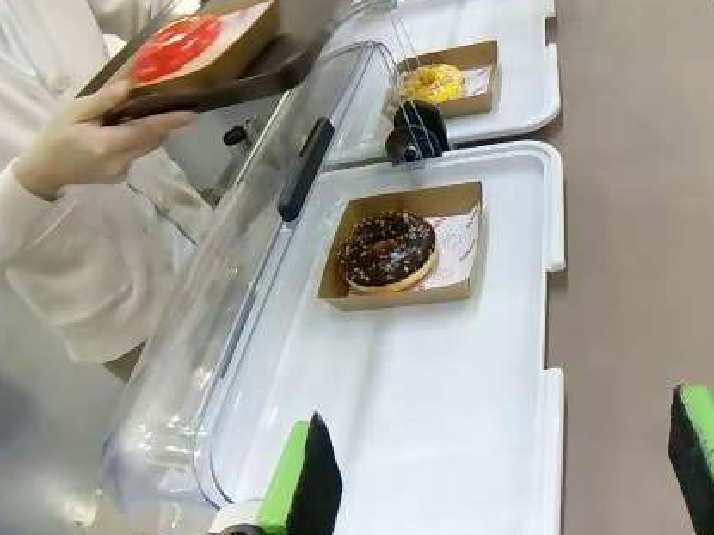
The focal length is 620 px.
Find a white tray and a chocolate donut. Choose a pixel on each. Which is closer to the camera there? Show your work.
White tray: at (439, 401), depth ≈ 46.3 cm
Chocolate donut: at (389, 250), depth ≈ 56.2 cm
Depths: 46.3 < 56.2
Answer: white tray
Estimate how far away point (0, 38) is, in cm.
55.0
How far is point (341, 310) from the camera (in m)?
0.559
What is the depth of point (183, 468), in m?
0.290
